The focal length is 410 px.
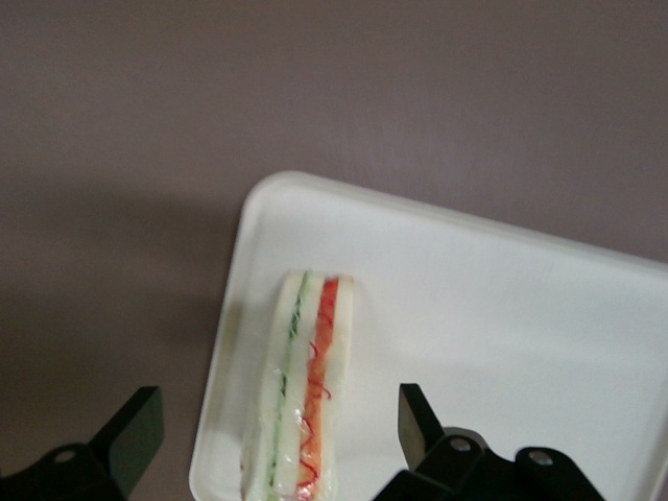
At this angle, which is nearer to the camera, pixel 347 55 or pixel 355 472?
pixel 347 55

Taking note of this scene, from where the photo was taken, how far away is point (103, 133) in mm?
269

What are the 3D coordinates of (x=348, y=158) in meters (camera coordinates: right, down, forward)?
(0.008, -0.068, 0.282)

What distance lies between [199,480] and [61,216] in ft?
0.720

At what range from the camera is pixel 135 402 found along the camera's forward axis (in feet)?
0.423

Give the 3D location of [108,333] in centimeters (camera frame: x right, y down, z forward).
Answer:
(-16.5, 5.6, 29.0)

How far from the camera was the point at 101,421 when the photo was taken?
0.299 m

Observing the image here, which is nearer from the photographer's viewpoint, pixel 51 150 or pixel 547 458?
pixel 547 458

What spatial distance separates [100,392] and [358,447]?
197mm

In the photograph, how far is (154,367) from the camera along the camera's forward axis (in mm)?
296

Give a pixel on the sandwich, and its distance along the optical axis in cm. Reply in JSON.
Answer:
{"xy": [304, 389], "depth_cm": 24.7}

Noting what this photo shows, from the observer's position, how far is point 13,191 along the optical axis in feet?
0.887

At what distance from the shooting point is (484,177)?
0.290 meters

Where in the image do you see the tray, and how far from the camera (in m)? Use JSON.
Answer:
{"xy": [501, 314], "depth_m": 0.305}

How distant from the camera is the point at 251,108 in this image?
273 mm

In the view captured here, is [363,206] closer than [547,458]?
No

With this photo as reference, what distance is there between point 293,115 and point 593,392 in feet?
1.032

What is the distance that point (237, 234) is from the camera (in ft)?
0.935

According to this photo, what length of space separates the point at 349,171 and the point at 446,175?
0.070 metres
